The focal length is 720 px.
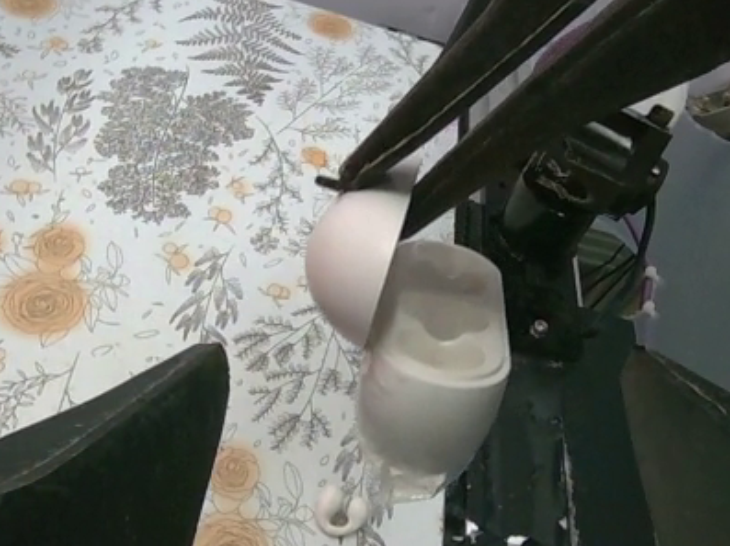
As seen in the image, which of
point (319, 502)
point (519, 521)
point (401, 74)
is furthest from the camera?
point (401, 74)

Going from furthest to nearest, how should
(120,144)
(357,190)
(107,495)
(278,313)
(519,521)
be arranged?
(120,144), (278,313), (519,521), (357,190), (107,495)

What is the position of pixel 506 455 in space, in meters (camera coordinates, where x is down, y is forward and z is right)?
(0.108, 0.422, 0.084)

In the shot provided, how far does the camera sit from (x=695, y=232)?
0.603 m

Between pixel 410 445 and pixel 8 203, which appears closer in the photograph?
pixel 410 445

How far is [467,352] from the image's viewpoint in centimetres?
12.0

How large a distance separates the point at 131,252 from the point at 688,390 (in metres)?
0.386

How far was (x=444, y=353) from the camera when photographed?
0.118m

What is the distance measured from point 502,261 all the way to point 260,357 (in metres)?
0.186

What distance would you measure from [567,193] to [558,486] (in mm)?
178

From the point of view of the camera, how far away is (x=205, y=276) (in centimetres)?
44.8

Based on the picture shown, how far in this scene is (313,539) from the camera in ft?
1.193

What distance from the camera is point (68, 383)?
0.386 meters

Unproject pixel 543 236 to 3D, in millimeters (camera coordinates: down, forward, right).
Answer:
(-25, 492, 124)

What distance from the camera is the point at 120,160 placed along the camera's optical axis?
49.0 cm

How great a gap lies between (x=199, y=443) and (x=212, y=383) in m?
0.012

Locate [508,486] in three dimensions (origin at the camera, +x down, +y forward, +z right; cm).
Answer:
(12.3, 41.0, 8.3)

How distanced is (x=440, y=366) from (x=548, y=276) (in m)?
0.413

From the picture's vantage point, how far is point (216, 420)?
0.474ft

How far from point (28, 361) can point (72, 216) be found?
103 millimetres

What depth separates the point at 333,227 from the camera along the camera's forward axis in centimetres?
11.5

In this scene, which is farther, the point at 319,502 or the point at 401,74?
the point at 401,74

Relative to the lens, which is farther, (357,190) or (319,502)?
(319,502)
